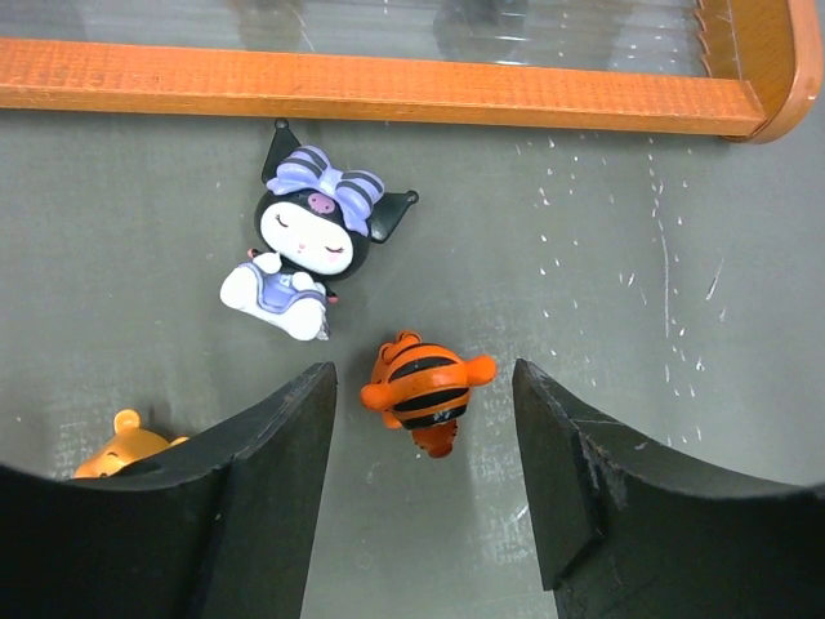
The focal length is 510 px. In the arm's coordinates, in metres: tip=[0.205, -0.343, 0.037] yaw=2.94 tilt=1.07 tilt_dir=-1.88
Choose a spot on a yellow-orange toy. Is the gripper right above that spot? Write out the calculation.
Yellow-orange toy: pixel (419, 386)
Going straight down, the gripper lands at: (422, 375)
Offset right in the picture ≈ -0.005 m
Offset up in the picture ≈ -0.004 m
Picture right, in the arm's axes = (cos(yaw), sin(yaw)) = (cos(2.94), sin(2.94)) = (-0.980, 0.200)
Picture up, in the arm's axes = (-sin(yaw), cos(yaw)) = (-0.200, -0.980)
Move = offset right · picture right + offset up · picture up = -0.005 · (-0.980, 0.200) + (-0.004) · (-0.200, -0.980) = (0.006, 0.003) m
Goal = tip + move = (0.205, -0.343) + (0.006, 0.003) = (0.211, -0.340) m
Distance to move = √(0.006² + 0.003²) = 0.007 m
Lined up (within 0.02 m)? 0.007 < 0.02, so yes
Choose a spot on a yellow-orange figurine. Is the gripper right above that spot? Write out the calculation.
Yellow-orange figurine: pixel (133, 444)
Going straight down, the gripper lands at: (422, 375)
Offset right in the picture ≈ -0.082 m
Offset up in the picture ≈ -0.020 m
Picture right, in the arm's axes = (cos(yaw), sin(yaw)) = (cos(2.94), sin(2.94)) = (-0.980, 0.200)
Picture up, in the arm's axes = (-sin(yaw), cos(yaw)) = (-0.200, -0.980)
Move = offset right · picture right + offset up · picture up = -0.082 · (-0.980, 0.200) + (-0.020) · (-0.200, -0.980) = (0.084, 0.003) m
Goal = tip + move = (0.205, -0.343) + (0.084, 0.003) = (0.289, -0.340) m
Distance to move = √(0.084² + 0.003²) = 0.084 m
Lined up (within 0.02 m)? 0.084 ≥ 0.02, so no
